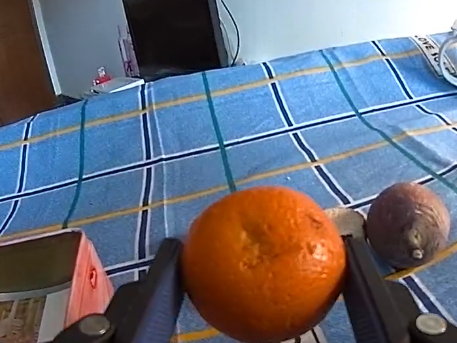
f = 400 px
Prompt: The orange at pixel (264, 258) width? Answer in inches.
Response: About 1.7 in.

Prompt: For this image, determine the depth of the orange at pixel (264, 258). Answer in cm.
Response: About 9.7 cm.

